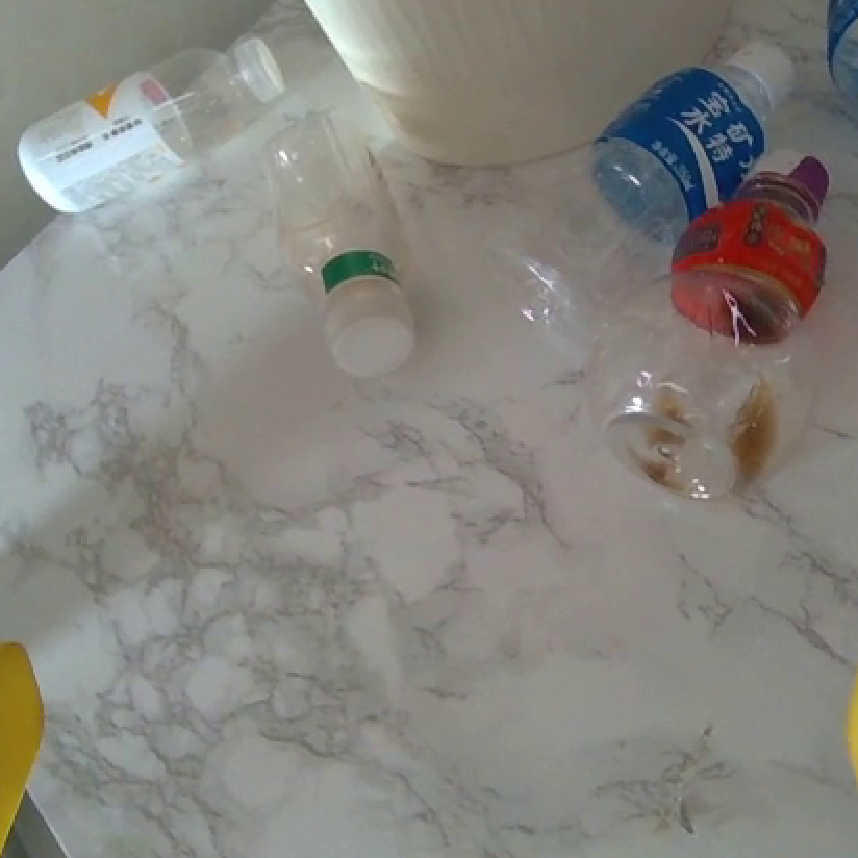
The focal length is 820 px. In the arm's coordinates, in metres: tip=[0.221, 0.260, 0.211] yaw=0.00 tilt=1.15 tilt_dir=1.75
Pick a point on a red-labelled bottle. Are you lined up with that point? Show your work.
Red-labelled bottle: pixel (752, 259)
Going straight down, the gripper lands: below the picture
Error right in the picture ≈ 0.062 m
Error up in the picture ≈ 0.186 m
Picture right, in the arm's axes = (cos(yaw), sin(yaw)) = (cos(0.00), sin(0.00)) = (1.000, 0.000)
Picture up, in the arm's axes = (-sin(yaw), cos(yaw)) = (0.000, 1.000)
Move = error right × picture right + error up × picture up = 0.062 × (1.000, 0.000) + 0.186 × (0.000, 1.000) = (0.062, 0.186) m
Goal = tip + move = (0.221, 0.260) + (0.062, 0.186) = (0.283, 0.446) m
Distance to move = √(0.062² + 0.186²) = 0.196 m
Lined up (within 0.02 m)? 0.196 ≥ 0.02, so no
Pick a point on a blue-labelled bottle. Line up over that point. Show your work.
Blue-labelled bottle: pixel (682, 148)
Going straight down, the gripper lands: below the picture
Error right in the picture ≈ 0.050 m
Error up in the picture ≈ 0.248 m
Picture right, in the arm's axes = (cos(yaw), sin(yaw)) = (cos(0.00), sin(0.00)) = (1.000, 0.000)
Picture up, in the arm's axes = (-sin(yaw), cos(yaw)) = (0.000, 1.000)
Move = error right × picture right + error up × picture up = 0.050 × (1.000, 0.000) + 0.248 × (0.000, 1.000) = (0.050, 0.248) m
Goal = tip + move = (0.221, 0.260) + (0.050, 0.248) = (0.271, 0.508) m
Distance to move = √(0.050² + 0.248²) = 0.253 m
Already lined up (within 0.02 m)? 0.253 ≥ 0.02, so no
